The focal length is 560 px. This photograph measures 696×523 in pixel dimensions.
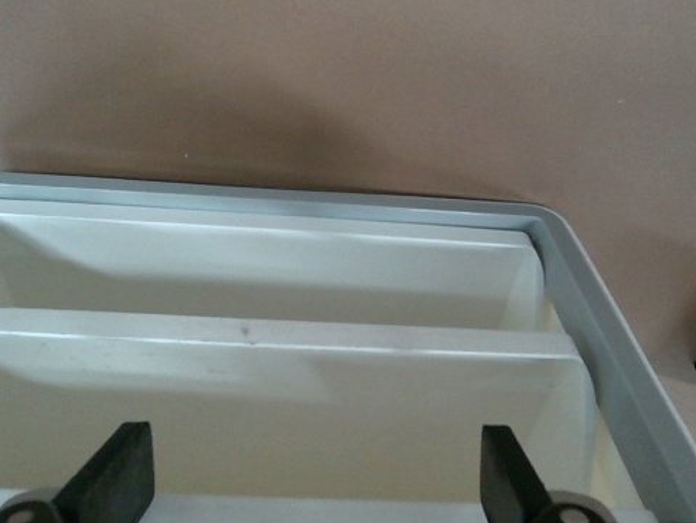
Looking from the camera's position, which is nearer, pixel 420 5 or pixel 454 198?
pixel 420 5

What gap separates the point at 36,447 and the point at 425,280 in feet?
0.591

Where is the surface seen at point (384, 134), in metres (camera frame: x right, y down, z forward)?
(0.016, -0.056, 0.246)

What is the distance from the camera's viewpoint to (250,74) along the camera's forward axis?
230mm

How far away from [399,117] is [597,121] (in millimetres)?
85

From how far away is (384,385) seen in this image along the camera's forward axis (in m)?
0.207

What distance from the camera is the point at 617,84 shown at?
0.747ft

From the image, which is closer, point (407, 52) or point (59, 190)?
point (407, 52)

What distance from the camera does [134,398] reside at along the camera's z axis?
0.689 ft

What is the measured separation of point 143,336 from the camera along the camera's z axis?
0.193m

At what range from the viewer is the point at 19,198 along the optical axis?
24.6cm

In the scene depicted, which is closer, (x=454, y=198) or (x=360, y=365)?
(x=360, y=365)

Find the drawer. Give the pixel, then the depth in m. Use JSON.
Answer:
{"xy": [250, 342], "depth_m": 0.195}

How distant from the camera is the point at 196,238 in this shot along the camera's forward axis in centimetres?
25.1

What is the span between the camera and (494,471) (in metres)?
0.139

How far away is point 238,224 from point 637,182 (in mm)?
184

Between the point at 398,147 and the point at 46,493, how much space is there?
0.183 meters

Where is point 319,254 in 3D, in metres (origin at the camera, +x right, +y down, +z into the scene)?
(-0.013, -0.003, 0.258)
